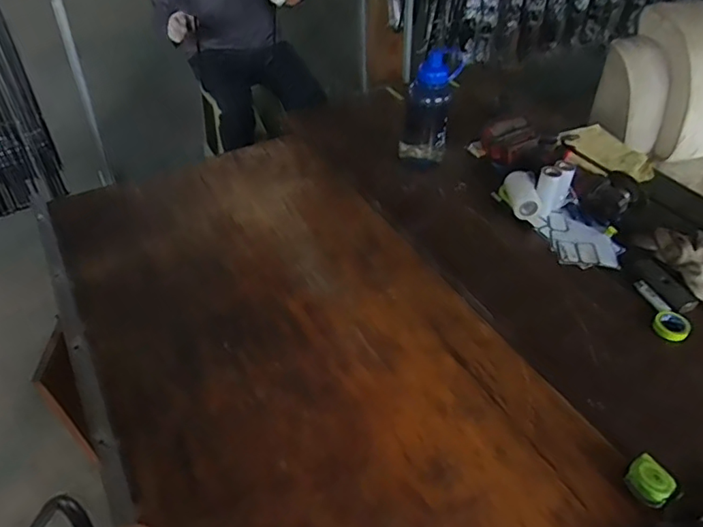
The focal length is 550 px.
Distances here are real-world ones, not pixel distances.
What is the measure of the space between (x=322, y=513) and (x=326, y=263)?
491mm

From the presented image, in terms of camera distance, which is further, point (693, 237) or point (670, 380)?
point (693, 237)

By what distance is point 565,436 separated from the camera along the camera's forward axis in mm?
806

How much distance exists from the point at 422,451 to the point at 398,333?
9.11 inches

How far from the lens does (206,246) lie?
1.160 meters

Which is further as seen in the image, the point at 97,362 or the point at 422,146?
the point at 422,146

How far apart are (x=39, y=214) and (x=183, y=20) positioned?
3.450 ft

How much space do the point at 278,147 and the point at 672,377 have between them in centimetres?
101.1

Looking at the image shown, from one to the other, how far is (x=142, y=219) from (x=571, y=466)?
0.981 meters

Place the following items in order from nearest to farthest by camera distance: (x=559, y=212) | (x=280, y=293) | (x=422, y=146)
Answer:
(x=280, y=293), (x=559, y=212), (x=422, y=146)

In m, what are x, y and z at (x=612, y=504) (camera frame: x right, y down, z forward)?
(0.350, 0.324, 0.733)

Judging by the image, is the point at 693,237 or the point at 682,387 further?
the point at 693,237

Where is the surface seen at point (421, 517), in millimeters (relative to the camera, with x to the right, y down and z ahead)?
(91, 331, 709)

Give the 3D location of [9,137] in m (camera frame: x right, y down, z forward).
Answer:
(-1.197, -0.440, 1.906)

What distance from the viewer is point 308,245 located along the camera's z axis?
3.694 ft

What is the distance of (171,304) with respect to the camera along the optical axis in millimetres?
1013

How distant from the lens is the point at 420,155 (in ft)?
4.588

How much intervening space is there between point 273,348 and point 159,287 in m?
0.278

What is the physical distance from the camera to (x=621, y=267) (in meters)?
1.075

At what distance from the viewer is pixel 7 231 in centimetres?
218.1

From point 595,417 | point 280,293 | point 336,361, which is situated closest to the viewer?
point 595,417

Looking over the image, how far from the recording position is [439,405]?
0.848 metres

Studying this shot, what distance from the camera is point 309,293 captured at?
103.3 centimetres
